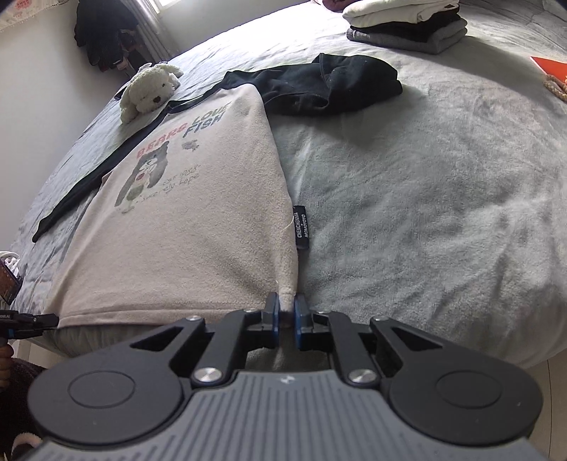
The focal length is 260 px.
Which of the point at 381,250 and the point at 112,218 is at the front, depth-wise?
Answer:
the point at 381,250
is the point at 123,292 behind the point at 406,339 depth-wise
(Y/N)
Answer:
Y
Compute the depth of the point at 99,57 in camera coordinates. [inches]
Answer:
62.5 in
